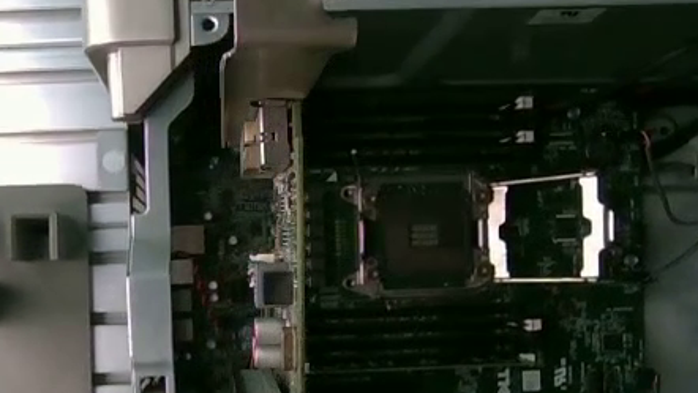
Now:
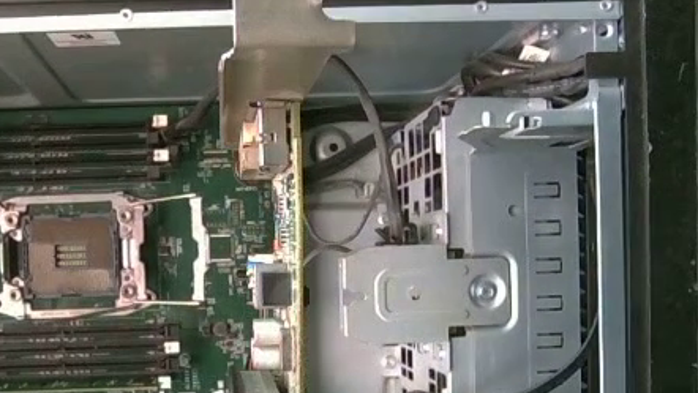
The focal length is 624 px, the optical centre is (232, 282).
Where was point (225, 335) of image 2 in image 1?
[569, 313]
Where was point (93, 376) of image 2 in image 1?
[441, 354]
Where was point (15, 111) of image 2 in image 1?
[371, 91]
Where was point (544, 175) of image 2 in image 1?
out of view
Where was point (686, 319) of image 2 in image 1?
out of view
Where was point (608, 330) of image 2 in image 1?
out of view
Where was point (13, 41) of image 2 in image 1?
[497, 19]
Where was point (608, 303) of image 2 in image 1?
out of view
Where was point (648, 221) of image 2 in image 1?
out of view
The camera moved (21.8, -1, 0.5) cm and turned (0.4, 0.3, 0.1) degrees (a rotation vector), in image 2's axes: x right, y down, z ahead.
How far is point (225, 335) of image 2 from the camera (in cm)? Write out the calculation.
Same point in image 1: (569, 313)
Lens distortion: small
With the camera's turn undone = (569, 313) rotated by (-0.4, -0.3, -0.1) degrees = (565, 317)
Disparity in x = 565 − 225 = 340 px
Pixels from centre = 565 − 232 = 333 px
Depth = (focal length × move right − pixels from centre × move ahead) ÷ disparity = (624 × 21.8 − 333 × 0.5) ÷ 340 = (13603.2 − 166.5) ÷ 340 = 13436.7 ÷ 340 = 39.5 cm
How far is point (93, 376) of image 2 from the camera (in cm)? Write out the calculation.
Same point in image 1: (441, 354)
Lens distortion: small
With the camera's turn undone = (441, 354) rotated by (-0.4, -0.3, -0.1) degrees = (438, 358)
Disparity in x = 438 − 93 = 345 px
Pixels from centre = 438 − 232 = 206 px
Depth = (focal length × move right − pixels from centre × move ahead) ÷ disparity = (624 × 21.8 − 206 × 0.5) ÷ 345 = (13603.2 − 103) ÷ 345 = 13500.2 ÷ 345 = 39.1 cm
